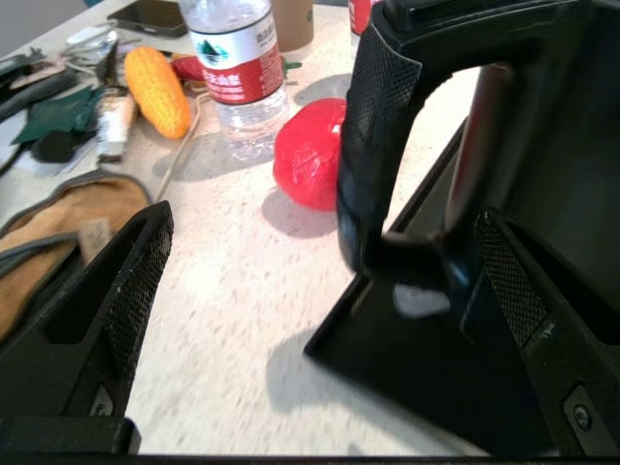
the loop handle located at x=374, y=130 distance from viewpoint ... 14.4 cm.
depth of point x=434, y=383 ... 22.7 cm.
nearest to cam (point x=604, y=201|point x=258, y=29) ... Point x=604, y=201.
